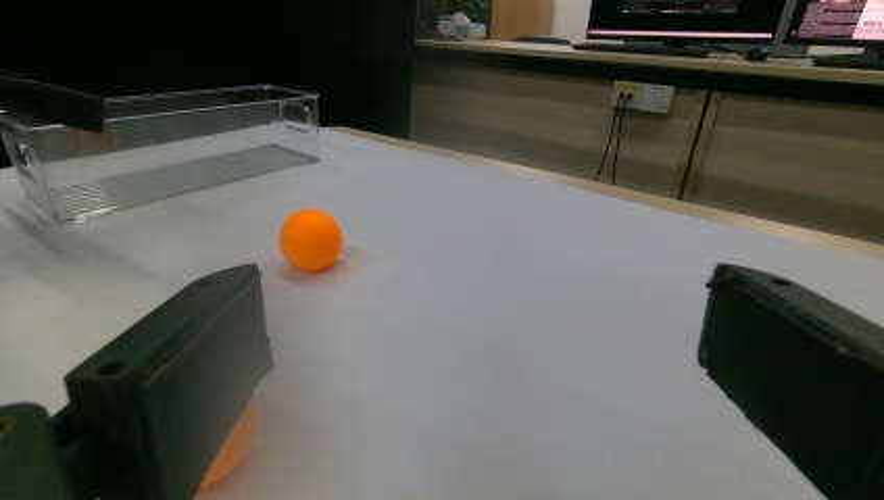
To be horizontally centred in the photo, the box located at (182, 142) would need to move right.
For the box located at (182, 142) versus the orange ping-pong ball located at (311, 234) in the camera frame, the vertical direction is up.
